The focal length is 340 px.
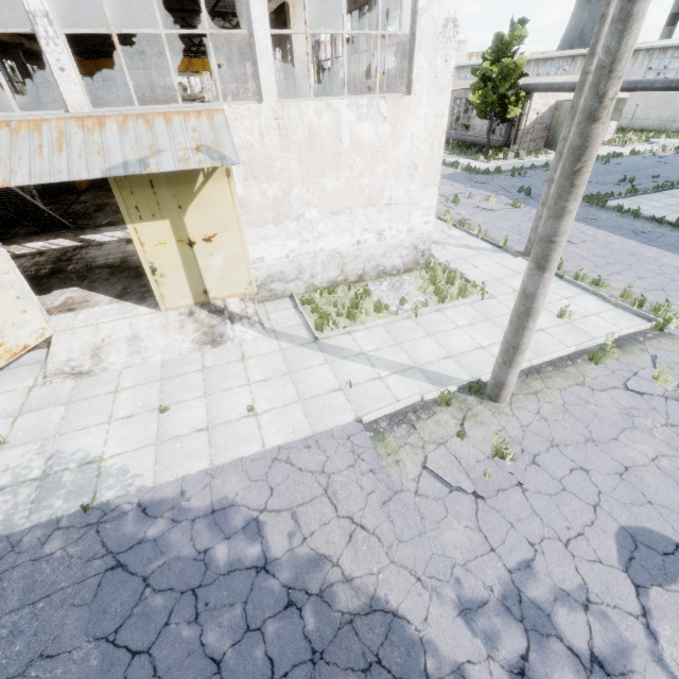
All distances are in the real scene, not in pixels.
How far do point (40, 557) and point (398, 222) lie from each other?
37.9 feet

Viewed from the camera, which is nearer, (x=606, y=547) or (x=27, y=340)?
(x=606, y=547)

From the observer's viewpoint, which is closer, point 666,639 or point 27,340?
point 666,639

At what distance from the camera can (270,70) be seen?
7.95 meters

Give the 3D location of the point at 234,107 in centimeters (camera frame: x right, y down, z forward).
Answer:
(-249, -553, 810)

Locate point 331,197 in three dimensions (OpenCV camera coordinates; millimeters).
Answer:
(-237, -4218, 10109)

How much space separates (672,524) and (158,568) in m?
7.90

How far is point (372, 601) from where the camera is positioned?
464cm

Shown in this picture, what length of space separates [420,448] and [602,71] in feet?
20.0

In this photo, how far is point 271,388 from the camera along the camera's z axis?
26.2ft

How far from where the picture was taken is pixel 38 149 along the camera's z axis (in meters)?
6.66

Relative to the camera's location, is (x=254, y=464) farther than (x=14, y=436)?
No

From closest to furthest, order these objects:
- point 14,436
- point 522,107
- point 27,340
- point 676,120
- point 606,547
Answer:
point 606,547, point 14,436, point 27,340, point 522,107, point 676,120

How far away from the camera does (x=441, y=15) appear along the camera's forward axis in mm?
8562

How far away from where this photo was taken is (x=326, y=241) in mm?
10812

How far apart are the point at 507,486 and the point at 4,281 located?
11818 millimetres

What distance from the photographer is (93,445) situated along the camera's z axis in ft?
22.5

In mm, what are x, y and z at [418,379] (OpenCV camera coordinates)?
(1883, 948, 8086)

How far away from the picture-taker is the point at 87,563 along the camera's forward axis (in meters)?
5.13

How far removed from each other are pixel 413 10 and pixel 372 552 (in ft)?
39.1

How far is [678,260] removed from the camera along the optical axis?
1273 centimetres

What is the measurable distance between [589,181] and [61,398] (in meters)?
29.8

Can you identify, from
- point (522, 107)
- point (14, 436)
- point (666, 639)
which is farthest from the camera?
point (522, 107)
